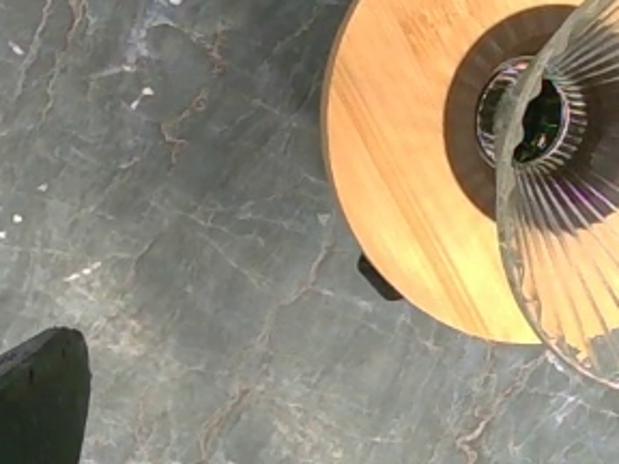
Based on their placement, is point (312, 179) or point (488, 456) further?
point (488, 456)

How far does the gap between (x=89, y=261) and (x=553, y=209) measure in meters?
0.16

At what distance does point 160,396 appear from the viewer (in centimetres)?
33.5

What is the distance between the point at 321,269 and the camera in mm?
336

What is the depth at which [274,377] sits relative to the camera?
34.0 cm

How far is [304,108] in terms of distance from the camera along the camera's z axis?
0.33 meters

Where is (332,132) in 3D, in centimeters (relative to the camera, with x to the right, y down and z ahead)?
(0.6, -2.5, 23.1)

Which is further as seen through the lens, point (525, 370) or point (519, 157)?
point (525, 370)

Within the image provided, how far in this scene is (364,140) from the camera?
0.23 metres

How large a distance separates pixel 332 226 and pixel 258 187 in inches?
1.17

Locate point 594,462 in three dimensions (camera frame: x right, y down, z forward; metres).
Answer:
(0.114, 0.093, 0.366)

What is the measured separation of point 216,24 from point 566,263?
5.70 inches

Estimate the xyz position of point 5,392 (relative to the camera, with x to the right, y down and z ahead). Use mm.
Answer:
(-37, 20, 117)

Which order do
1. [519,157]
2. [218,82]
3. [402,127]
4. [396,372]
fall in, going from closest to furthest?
[402,127], [519,157], [218,82], [396,372]

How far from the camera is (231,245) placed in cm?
32.9

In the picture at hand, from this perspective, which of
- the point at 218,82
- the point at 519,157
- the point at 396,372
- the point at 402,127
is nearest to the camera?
the point at 402,127

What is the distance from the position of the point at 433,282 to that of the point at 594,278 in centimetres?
4.4

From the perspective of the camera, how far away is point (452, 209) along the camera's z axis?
23.9cm

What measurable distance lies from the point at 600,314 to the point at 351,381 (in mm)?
122

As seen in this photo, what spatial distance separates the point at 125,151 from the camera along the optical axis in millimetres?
318

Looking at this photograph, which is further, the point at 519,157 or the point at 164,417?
the point at 164,417

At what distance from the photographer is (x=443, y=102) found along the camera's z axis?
0.768ft
